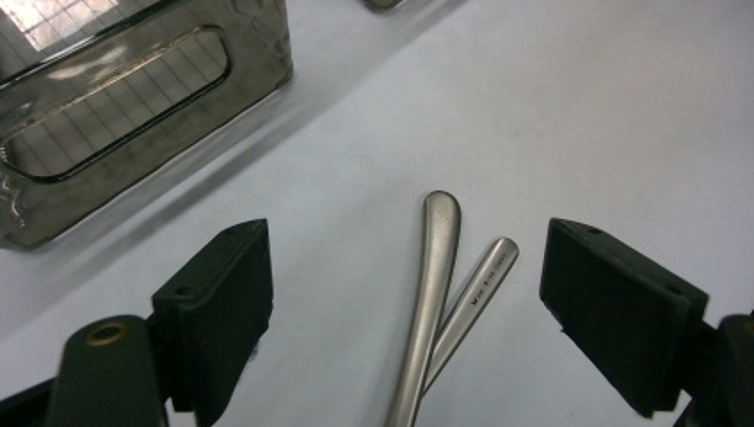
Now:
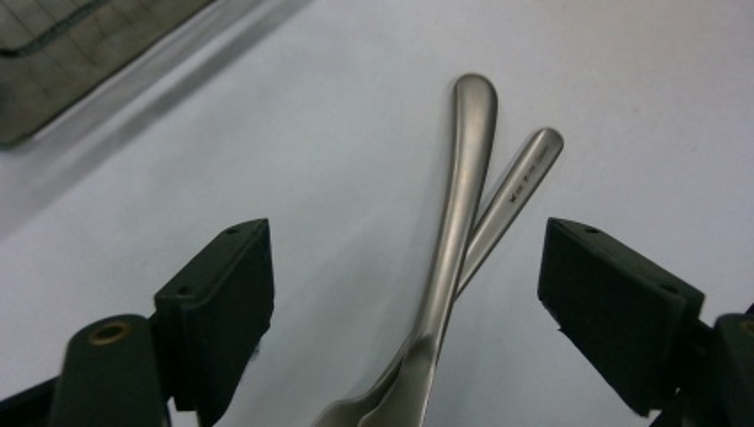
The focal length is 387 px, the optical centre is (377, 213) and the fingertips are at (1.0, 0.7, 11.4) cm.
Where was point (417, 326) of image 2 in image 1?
[391, 413]
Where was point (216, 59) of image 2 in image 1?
[221, 172]
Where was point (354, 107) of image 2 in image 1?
[338, 217]
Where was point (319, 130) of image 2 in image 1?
[306, 237]
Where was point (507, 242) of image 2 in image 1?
[471, 340]
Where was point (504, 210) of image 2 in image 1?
[467, 312]
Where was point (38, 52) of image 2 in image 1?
[74, 176]
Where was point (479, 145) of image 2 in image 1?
[444, 253]
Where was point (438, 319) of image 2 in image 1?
[406, 414]
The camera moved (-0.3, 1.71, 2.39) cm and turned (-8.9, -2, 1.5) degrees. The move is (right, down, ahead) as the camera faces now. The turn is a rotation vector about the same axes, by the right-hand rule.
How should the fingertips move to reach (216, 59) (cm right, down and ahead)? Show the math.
Match in image 1: (221, 172)
Lens distortion: small
Corrected for the turn = (221, 172) rotated by (8.9, 2, -1.5) degrees = (231, 115)
Shift in y = 115 - 59 = 56 px
Pixels from centre = 115 - 213 = -98 px
Depth = (focal length * move down - pixels from centre * move ahead) / shift = (387 * 1.71 - (-98) * 2.39) / 56 = (661.77 - (-234.22)) / 56 = 895.99 / 56 = 16.0 cm
Right of the camera = (x - centre x) * depth / focal length = (216 - 377) * 16.0 / 387 = -6.7 cm
Down from the camera = (y - centre y) * depth / focal length = (59 - 213) * 16.0 / 387 = -6.4 cm
From the fingertips = (right, down, depth) - fingertips = (-6.7, -6.4, 16.0) - (1.0, 0.7, 11.4) = (-7.7, -7.1, 4.6) cm
Between the fingers? no
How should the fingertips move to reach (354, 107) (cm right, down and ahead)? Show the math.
Match in image 1: (338, 217)
Lens distortion: small
Corrected for the turn = (338, 217) rotated by (8.9, 2, -1.5) degrees = (351, 157)
Shift in y = 157 - 107 = 50 px
Pixels from centre = 157 - 213 = -56 px
Depth = (focal length * move down - pixels from centre * move ahead) / shift = (387 * 1.71 - (-56) * 2.39) / 50 = (661.77 - (-133.84)) / 50 = 795.61 / 50 = 15.9 cm
Right of the camera = (x - centre x) * depth / focal length = (354 - 377) * 15.9 / 387 = -0.9 cm
Down from the camera = (y - centre y) * depth / focal length = (107 - 213) * 15.9 / 387 = -4.4 cm
From the fingertips = (right, down, depth) - fingertips = (-0.9, -4.4, 15.9) - (1.0, 0.7, 11.4) = (-1.9, -5.1, 4.5) cm
Between the fingers? no
